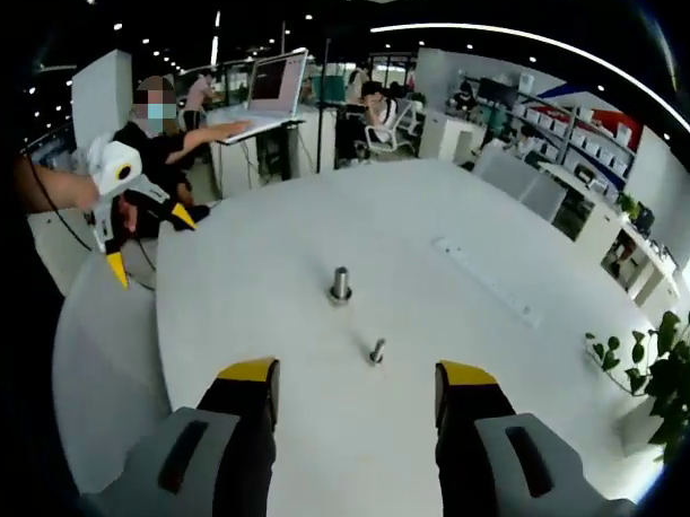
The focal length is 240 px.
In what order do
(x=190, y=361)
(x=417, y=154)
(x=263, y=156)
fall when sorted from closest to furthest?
(x=190, y=361), (x=263, y=156), (x=417, y=154)

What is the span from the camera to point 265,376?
92 millimetres

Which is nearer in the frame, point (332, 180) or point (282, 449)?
point (282, 449)

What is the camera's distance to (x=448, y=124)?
2588mm

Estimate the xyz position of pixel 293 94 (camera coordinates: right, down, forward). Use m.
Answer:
(-0.180, -0.568, 0.676)

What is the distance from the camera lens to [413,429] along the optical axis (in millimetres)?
231

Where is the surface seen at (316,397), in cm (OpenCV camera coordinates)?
(-3.6, 17.4, 26.3)

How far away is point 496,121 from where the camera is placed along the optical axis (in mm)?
2764

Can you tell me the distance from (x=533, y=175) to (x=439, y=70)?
3.907m

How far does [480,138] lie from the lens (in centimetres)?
298.2

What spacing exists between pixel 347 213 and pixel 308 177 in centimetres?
25.6

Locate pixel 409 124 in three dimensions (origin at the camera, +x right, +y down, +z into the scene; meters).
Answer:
(0.926, -1.942, 3.007)

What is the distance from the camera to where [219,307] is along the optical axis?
35.3cm

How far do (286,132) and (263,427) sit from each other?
8.245 ft

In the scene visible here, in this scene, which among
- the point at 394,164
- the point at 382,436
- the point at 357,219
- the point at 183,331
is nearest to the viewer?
the point at 382,436

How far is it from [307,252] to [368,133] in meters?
2.099

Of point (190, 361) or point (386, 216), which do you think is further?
point (386, 216)

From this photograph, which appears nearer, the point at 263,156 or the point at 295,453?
the point at 295,453

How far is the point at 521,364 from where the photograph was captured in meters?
0.287

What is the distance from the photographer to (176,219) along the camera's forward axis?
29.7 centimetres

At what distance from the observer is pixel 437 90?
324.5 centimetres

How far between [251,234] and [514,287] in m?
0.588

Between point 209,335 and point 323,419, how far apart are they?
210 mm
